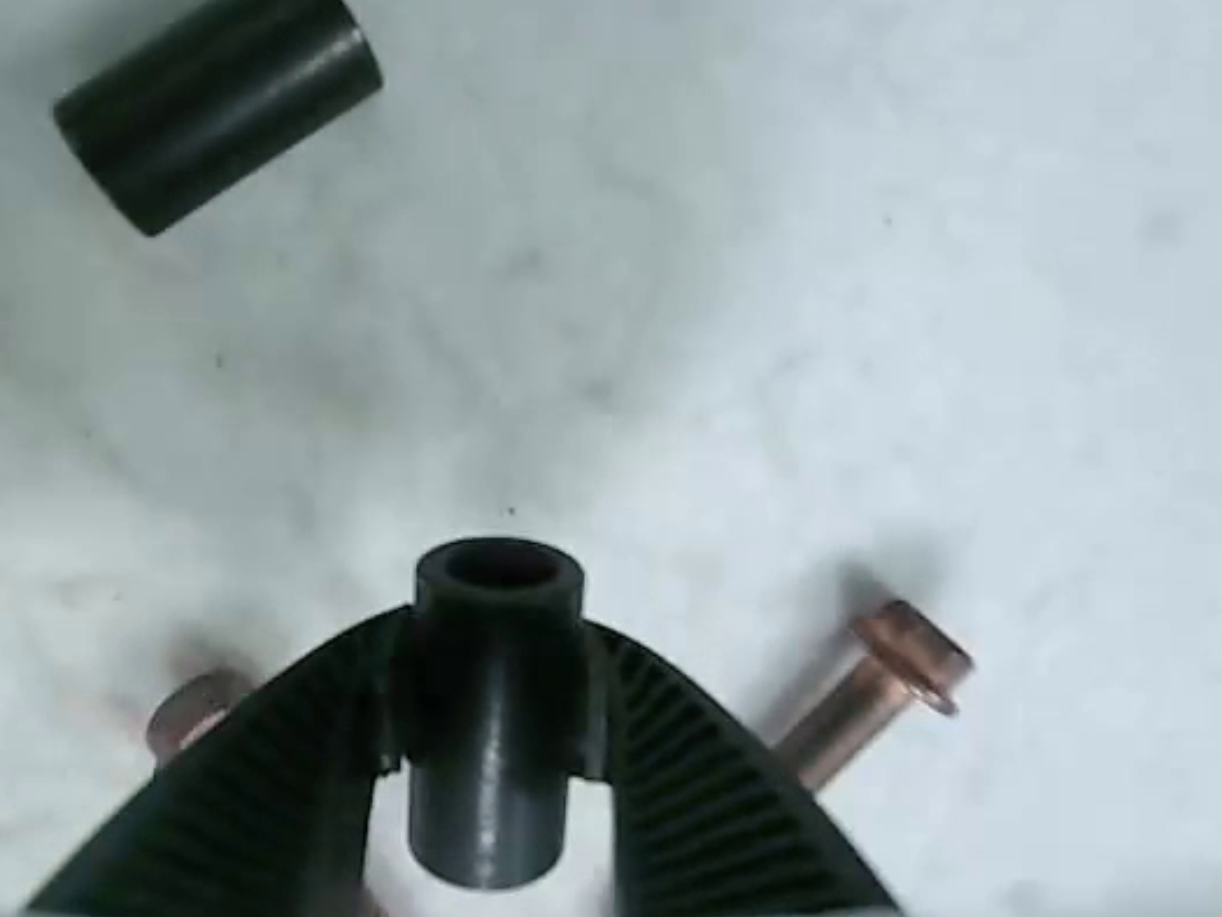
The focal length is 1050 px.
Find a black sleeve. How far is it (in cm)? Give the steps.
Location: (496, 715)
Endpoints: (499, 538), (499, 890)
Apparent span = 890 - 538 = 352 px
Physical span: about 3.9 cm
Depth = focal length * physical span / apparent span = 1050 * 3.9 / 352 = 11.6 cm
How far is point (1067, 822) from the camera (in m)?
0.175
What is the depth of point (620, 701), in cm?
10.4
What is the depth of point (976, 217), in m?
0.141
